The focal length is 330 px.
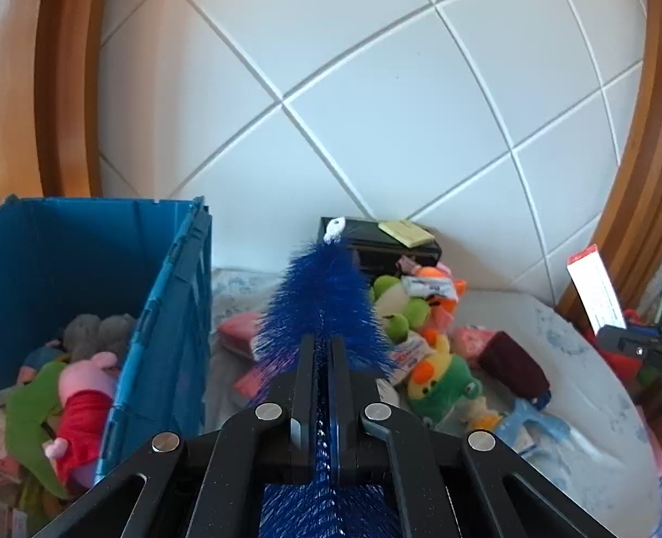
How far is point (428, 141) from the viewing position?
0.748 metres

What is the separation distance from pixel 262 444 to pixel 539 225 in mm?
1098

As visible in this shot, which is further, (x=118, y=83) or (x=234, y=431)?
(x=118, y=83)

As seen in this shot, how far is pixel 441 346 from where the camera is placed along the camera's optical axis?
622 millimetres

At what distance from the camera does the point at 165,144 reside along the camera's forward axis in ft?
2.249

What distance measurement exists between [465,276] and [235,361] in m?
0.728

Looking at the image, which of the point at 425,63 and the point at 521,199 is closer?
the point at 425,63

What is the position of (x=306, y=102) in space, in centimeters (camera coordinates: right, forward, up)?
(-5.3, 67.4, 36.8)

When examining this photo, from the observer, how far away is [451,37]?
0.603 meters

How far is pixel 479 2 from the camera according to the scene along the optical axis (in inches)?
21.56

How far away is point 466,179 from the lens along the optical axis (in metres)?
0.810

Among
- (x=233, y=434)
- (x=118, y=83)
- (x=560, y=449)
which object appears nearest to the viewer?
(x=233, y=434)

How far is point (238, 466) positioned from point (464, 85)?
85.0 cm

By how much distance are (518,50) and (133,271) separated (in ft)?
3.308

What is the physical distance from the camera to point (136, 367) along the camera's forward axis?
0.725 ft

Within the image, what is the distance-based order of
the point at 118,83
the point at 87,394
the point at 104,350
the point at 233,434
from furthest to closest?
the point at 118,83, the point at 104,350, the point at 87,394, the point at 233,434

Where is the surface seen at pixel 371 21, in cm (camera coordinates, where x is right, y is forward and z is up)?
(9.2, 57.9, 53.8)

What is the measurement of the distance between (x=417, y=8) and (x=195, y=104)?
0.551 m

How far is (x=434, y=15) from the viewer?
22.53 inches

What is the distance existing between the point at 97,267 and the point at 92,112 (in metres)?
0.361

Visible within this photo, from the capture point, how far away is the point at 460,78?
2.169ft

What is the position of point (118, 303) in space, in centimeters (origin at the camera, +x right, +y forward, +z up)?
(-41.1, 55.3, -7.1)
